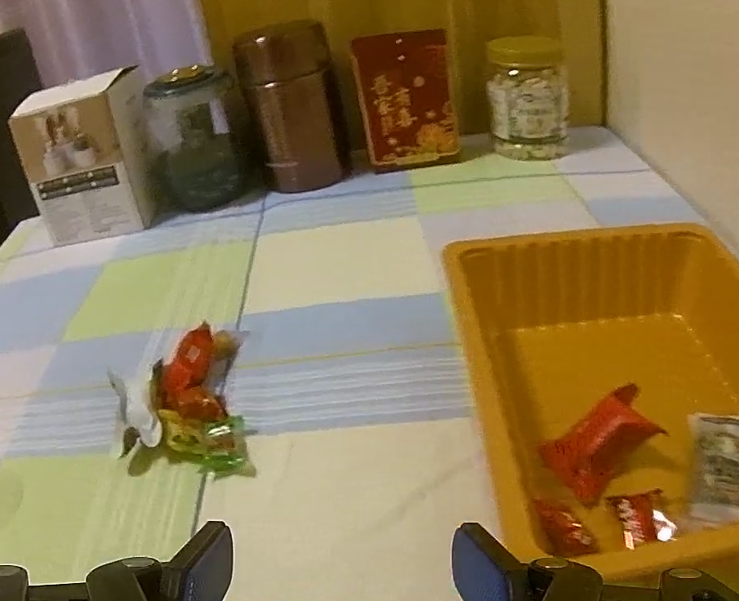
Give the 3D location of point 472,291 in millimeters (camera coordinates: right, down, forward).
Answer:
(73, -7, 429)

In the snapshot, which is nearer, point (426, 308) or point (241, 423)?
point (241, 423)

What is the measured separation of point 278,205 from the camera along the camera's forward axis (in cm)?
70.4

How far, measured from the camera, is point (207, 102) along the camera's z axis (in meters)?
0.661

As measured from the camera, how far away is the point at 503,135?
2.338 feet

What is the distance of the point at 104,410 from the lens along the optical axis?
0.439 metres

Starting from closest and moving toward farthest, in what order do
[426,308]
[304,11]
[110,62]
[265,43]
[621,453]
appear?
1. [621,453]
2. [426,308]
3. [265,43]
4. [304,11]
5. [110,62]

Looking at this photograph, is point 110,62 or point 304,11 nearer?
point 304,11

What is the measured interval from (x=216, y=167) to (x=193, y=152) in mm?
33

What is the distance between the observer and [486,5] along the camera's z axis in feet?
2.309

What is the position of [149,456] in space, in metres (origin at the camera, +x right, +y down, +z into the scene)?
(-0.152, 0.105, 0.393)

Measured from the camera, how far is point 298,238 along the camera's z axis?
62.7 centimetres

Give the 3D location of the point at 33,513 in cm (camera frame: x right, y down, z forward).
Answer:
(-23.1, 14.0, 35.4)

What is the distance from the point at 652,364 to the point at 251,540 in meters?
0.294

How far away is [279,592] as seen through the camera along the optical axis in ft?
0.958

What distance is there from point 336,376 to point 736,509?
0.919ft

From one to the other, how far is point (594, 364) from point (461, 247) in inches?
4.89

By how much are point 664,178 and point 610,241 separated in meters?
0.306

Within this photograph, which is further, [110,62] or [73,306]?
[110,62]

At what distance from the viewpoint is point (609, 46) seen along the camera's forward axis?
28.67 inches

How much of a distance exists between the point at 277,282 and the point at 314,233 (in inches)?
3.71

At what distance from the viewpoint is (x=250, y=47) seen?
0.640 m

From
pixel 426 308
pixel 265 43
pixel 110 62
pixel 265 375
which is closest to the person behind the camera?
pixel 265 375
